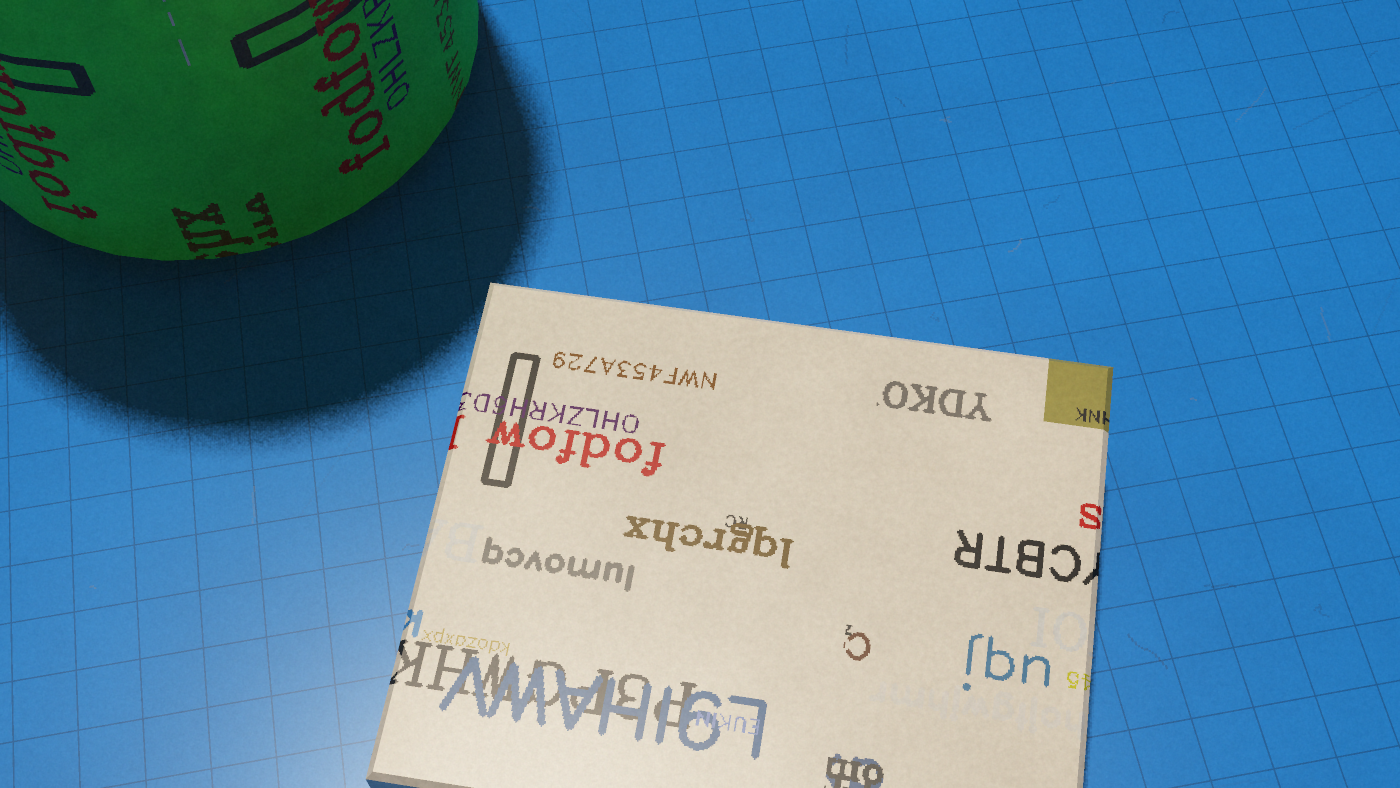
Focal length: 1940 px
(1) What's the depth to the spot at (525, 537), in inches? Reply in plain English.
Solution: That's 9.5 inches.
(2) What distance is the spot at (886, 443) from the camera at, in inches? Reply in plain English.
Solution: It's 9.7 inches away.
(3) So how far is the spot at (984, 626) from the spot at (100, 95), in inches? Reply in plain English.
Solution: 5.2 inches or so.
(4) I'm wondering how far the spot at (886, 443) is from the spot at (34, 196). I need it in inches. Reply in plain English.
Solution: 5.1 inches
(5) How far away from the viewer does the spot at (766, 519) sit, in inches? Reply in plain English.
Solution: 9.5 inches or so.
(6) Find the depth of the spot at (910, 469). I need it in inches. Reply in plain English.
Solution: 9.6 inches or so.
